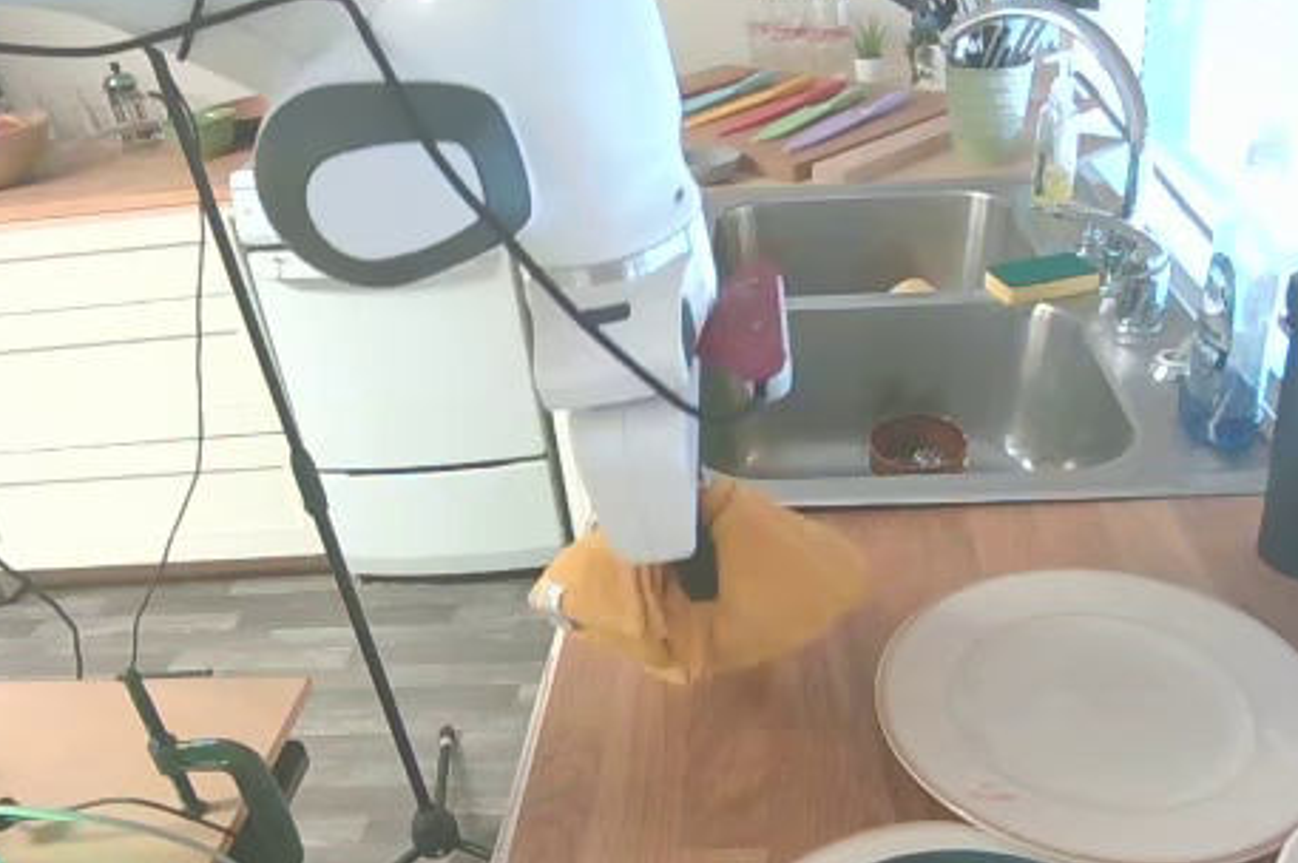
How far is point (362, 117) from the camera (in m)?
0.421
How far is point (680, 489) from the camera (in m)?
0.476
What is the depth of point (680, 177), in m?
0.478
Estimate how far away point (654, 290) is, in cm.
47.5
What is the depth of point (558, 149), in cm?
44.3
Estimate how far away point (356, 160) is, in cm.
42.7
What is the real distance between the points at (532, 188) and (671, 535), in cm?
15.7
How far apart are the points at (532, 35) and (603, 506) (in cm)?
19.0
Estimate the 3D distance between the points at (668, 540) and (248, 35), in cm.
30.4
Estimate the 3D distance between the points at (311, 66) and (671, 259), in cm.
16.3
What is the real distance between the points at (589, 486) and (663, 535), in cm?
3.9
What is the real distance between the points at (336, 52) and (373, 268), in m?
0.084
